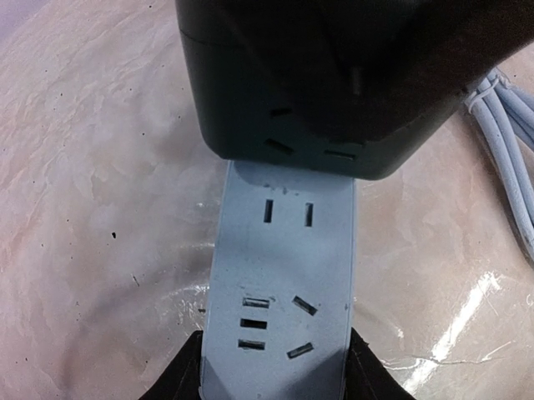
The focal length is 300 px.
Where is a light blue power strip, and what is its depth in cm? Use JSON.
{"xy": [277, 335], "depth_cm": 7.9}
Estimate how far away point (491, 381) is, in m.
0.09
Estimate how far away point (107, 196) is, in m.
0.13
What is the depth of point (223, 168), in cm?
13.2
